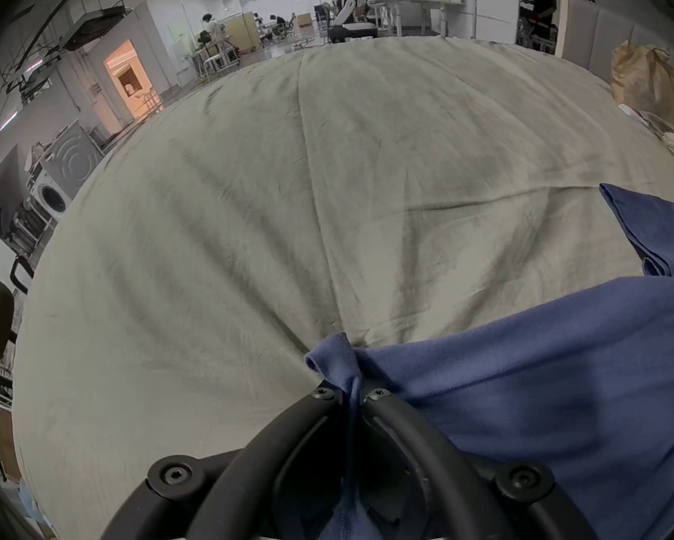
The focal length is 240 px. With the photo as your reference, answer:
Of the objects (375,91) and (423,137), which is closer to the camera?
(423,137)

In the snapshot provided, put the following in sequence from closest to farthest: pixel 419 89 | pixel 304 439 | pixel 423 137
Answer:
1. pixel 304 439
2. pixel 423 137
3. pixel 419 89

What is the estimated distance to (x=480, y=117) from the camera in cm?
16.0

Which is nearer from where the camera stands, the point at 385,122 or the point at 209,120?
the point at 385,122

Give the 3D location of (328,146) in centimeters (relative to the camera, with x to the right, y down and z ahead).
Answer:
(-0.7, -8.9, 16.1)

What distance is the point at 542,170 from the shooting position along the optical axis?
0.390 ft

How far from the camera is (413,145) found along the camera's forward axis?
0.15m

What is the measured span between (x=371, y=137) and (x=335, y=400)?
16.6cm

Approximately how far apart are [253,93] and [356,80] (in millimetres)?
163

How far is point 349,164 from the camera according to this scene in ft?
0.48

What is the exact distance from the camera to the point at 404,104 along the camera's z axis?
0.18m

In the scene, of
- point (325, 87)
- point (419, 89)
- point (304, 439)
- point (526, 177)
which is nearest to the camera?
point (304, 439)

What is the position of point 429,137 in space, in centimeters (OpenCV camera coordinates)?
(6.5, -9.6, 14.9)

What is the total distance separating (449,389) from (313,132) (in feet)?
0.66

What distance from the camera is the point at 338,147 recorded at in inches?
6.22

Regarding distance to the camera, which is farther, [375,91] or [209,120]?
[209,120]

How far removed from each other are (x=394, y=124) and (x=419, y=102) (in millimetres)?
57

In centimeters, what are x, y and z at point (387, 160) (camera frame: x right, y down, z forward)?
(3.2, -7.0, 14.2)

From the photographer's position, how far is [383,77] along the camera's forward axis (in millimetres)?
234

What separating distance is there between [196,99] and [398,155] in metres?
0.55

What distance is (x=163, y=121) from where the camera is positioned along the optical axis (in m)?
0.40

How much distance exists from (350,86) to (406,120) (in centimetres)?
11.9

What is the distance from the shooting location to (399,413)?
73 millimetres
